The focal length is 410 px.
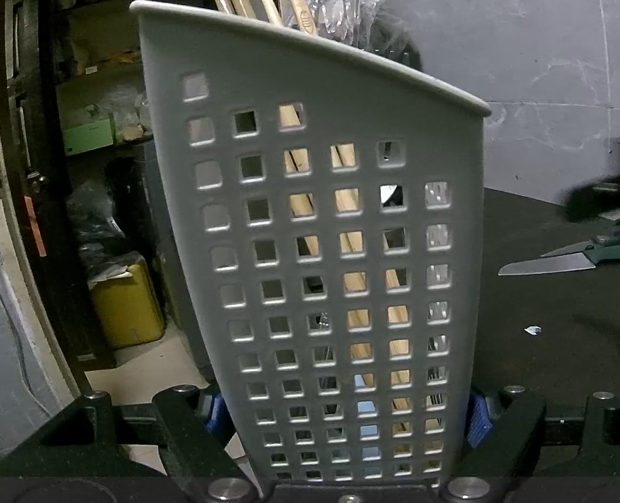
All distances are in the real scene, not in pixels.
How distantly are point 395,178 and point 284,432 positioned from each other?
0.232 ft

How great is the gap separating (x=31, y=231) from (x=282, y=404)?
0.957m

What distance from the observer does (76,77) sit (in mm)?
1578

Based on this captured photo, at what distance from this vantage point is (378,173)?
0.257 feet

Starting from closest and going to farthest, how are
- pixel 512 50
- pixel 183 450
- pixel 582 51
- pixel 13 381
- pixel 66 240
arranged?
1. pixel 183 450
2. pixel 582 51
3. pixel 512 50
4. pixel 13 381
5. pixel 66 240

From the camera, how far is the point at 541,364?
19.8 centimetres

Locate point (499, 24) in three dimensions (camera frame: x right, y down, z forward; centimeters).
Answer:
(26.9, -34.3, 49.0)

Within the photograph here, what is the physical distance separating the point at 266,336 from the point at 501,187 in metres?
0.594

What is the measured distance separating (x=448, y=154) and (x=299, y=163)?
0.030m

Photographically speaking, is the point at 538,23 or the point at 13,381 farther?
the point at 13,381

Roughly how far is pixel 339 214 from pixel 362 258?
0.036 ft

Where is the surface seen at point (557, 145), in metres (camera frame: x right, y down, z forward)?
(0.330, -0.149, 0.466)

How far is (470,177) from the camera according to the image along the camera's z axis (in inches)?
3.07

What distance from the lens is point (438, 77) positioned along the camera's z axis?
2.111ft

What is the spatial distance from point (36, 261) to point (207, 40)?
958 millimetres

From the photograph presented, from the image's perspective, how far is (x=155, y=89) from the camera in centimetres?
7.4

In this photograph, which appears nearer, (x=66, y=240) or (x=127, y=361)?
(x=66, y=240)

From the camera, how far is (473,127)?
0.243 ft

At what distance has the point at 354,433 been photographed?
101 millimetres

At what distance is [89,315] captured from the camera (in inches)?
58.47

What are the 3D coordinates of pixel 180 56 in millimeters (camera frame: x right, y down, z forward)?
(-26, -39, 71)

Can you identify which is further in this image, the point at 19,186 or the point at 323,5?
the point at 19,186

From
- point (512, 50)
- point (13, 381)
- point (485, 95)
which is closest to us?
point (512, 50)
